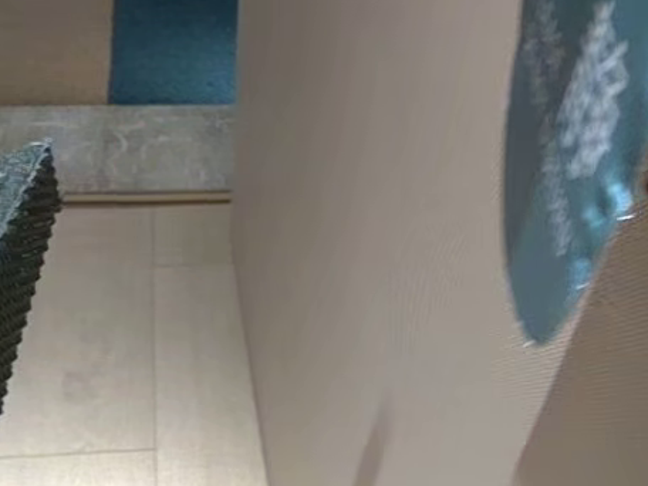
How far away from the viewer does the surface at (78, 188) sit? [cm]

about 146.3 cm

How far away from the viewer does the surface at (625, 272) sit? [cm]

about 24.4 cm

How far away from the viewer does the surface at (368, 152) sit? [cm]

about 52.7 cm

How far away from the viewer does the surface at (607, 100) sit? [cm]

about 13.8 cm

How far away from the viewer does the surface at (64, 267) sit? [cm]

about 135.6 cm

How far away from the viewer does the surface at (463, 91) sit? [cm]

about 36.6 cm

